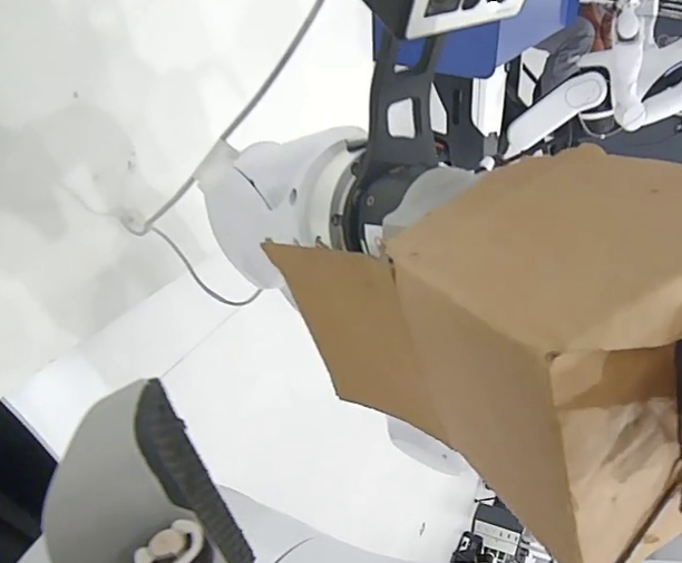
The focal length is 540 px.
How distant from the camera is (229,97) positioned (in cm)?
49.8

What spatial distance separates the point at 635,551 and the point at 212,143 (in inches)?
17.51

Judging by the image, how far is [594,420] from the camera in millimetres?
101

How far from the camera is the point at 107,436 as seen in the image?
9.9 cm

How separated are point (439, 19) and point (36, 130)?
0.851ft

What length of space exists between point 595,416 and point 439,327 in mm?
51

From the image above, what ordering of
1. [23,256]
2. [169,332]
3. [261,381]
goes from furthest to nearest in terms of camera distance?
[261,381]
[169,332]
[23,256]

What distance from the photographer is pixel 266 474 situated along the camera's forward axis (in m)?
2.191

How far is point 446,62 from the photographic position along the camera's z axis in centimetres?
71.1

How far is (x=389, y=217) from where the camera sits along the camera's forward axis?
0.772 ft

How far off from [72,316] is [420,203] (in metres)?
0.276

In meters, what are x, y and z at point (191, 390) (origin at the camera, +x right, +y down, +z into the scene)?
(-0.436, 0.320, 1.654)

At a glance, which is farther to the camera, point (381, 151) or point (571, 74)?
point (571, 74)

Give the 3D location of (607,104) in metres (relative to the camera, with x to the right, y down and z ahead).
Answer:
(1.119, -0.771, 2.265)

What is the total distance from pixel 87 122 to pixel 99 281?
10.0cm

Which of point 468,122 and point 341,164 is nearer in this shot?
point 341,164

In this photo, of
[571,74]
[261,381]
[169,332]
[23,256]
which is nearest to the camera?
[23,256]

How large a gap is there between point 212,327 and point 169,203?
1285 millimetres

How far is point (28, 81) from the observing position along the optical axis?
35.4 cm

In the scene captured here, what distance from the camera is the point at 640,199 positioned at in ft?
0.426

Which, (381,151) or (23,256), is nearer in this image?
(381,151)

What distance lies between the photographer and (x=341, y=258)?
0.190 m

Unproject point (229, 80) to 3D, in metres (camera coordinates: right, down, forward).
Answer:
(-0.085, -0.156, 0.493)
